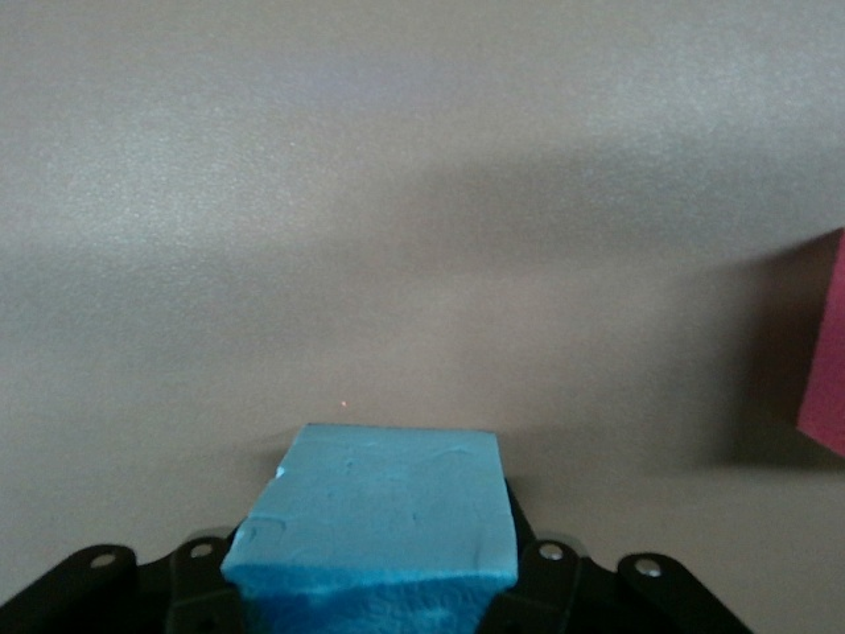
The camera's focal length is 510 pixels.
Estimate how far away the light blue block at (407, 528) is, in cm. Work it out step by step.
Physical size ≈ 5.8 cm
Endpoints: (239, 528), (514, 528)
Apparent size = 514 - 239 = 275 px
Distance from the camera = focal length · physical size / apparent size = 510 · 5.8 / 275 = 10.8 cm
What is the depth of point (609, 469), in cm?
15.6
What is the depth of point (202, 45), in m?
0.13
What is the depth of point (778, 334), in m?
0.14
